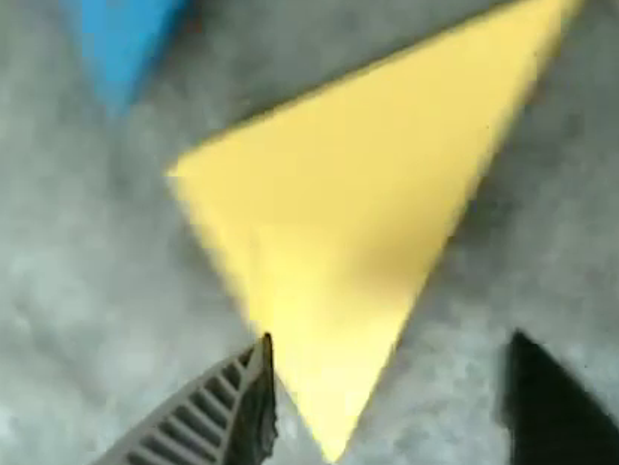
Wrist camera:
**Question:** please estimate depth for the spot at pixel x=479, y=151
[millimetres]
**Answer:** 115

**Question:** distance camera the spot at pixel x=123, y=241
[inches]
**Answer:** 5

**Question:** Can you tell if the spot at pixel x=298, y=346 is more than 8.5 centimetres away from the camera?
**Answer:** Yes

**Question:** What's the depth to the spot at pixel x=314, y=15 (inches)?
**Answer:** 4

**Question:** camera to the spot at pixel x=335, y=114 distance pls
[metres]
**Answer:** 0.11

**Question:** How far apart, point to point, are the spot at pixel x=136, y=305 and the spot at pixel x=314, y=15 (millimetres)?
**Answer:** 62

